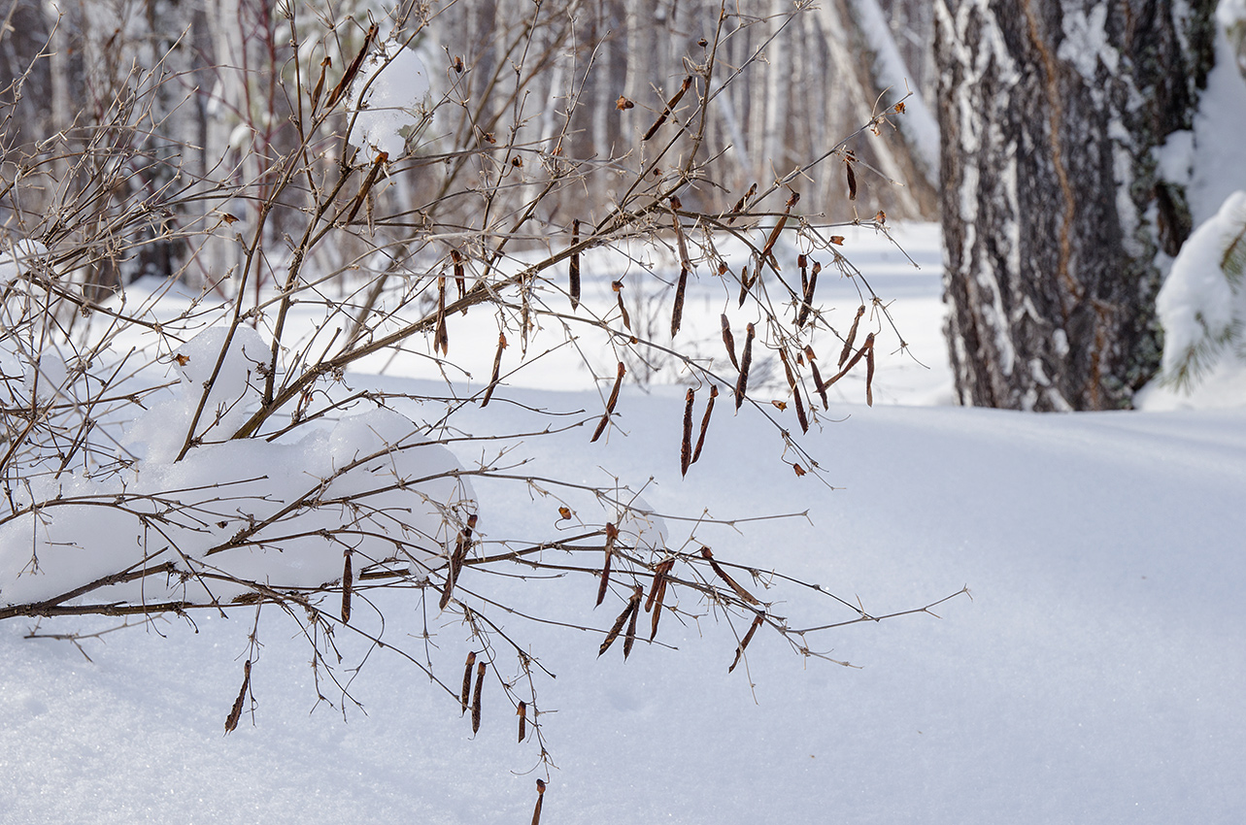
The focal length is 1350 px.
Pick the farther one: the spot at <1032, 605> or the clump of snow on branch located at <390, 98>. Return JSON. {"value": "spot at <1032, 605>"}
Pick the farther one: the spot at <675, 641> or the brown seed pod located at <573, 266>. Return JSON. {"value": "spot at <675, 641>"}
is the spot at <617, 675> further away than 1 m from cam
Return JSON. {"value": true}
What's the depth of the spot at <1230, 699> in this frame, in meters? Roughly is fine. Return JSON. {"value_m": 1.49}
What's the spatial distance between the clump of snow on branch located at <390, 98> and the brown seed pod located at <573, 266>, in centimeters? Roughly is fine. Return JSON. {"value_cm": 25}
